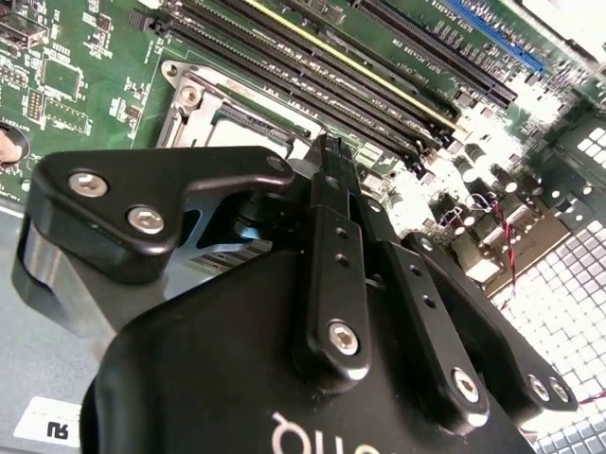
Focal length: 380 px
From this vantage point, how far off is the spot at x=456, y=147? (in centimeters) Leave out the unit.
18.5
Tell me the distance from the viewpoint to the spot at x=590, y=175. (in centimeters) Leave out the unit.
18.0
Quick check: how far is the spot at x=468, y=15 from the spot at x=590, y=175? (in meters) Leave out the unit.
0.098
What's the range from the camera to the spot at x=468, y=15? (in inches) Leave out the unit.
6.2
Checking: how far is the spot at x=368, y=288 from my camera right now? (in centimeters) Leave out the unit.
9.8
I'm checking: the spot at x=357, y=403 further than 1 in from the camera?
yes
